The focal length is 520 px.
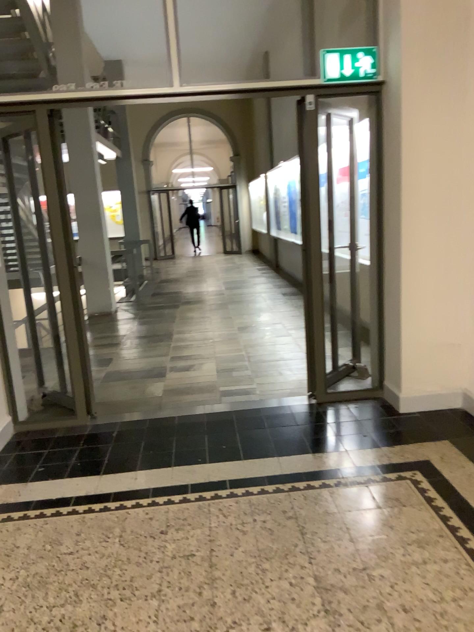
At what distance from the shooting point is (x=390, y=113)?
320cm

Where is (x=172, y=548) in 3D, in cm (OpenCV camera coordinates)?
(-28, 101, 227)

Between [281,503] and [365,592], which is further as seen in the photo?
[281,503]

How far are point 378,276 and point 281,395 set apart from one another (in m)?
1.14

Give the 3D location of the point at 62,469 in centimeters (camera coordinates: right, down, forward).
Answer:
(-102, 90, 303)

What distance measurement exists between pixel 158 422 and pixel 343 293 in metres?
1.71

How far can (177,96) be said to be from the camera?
11.1 ft

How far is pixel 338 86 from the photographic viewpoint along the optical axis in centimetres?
340

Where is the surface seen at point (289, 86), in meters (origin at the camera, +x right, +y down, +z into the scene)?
(0.33, -1.48, 3.41)

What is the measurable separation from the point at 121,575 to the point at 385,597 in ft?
3.38

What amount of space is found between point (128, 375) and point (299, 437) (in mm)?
1972

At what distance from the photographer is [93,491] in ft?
9.02

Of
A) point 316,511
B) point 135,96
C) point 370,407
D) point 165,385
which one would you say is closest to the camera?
point 316,511

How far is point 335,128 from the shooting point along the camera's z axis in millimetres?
3855

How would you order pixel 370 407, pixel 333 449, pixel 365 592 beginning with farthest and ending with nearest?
1. pixel 370 407
2. pixel 333 449
3. pixel 365 592

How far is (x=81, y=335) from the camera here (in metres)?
3.61

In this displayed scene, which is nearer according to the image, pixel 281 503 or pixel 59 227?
pixel 281 503

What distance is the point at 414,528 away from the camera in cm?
228

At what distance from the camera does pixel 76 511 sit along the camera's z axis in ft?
8.54

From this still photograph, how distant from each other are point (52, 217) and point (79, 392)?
1.22 m

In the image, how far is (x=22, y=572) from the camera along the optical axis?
2172 millimetres

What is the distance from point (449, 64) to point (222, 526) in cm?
293

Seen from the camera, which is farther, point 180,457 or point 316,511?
point 180,457
